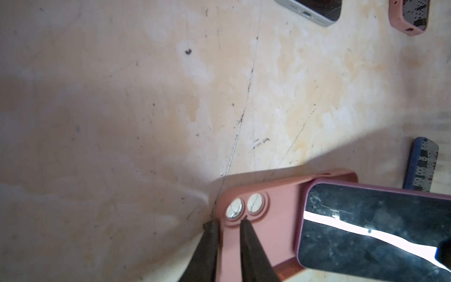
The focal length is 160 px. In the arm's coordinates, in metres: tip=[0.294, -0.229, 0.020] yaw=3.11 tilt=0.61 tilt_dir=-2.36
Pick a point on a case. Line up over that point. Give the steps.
Case: at (273, 220)
Where the gripper would land: (220, 223)
Offset right in the picture ≈ 0.044 m
Offset up in the picture ≈ -0.009 m
Picture right, in the arm's axes = (cos(yaw), sin(yaw)) = (cos(3.11), sin(3.11)) = (-1.000, 0.032)
Picture up, in the arm's axes = (-sin(yaw), cos(yaw)) = (-0.032, -1.000)
Move = offset right · picture right + offset up · picture up = 0.044 · (-1.000, 0.032) + (-0.009) · (-0.032, -1.000) = (-0.044, 0.010) m
Target = tip + move = (0.294, -0.229) + (-0.044, 0.010) = (0.250, -0.219) m
Distance to move = √((-0.044)² + 0.010²) = 0.045 m
Already lined up (within 0.02 m)? 0.045 ≥ 0.02, so no
